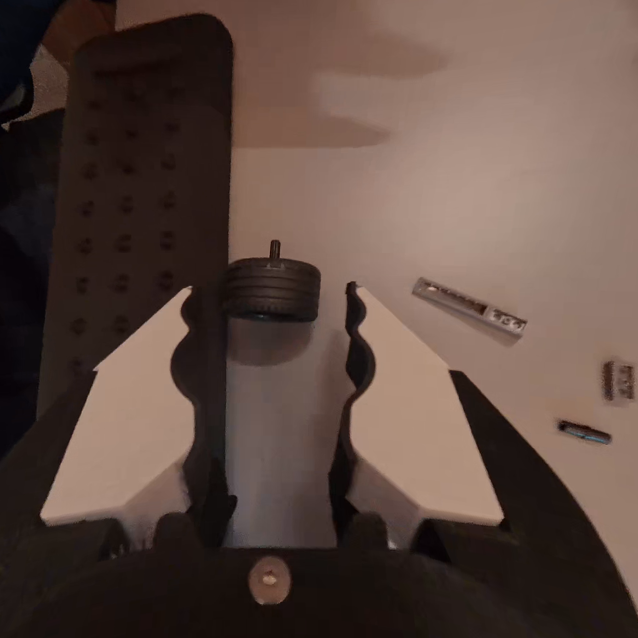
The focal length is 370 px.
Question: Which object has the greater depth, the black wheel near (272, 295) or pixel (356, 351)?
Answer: The black wheel near (272, 295).

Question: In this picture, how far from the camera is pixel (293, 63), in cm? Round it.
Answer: Approximately 21 centimeters.

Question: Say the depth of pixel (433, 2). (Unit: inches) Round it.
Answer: Approximately 8 inches.

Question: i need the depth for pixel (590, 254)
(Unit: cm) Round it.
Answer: Approximately 18 centimeters.

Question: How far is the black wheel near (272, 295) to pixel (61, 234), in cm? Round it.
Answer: Approximately 13 centimeters.

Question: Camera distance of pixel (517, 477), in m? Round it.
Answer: Approximately 0.07 meters.

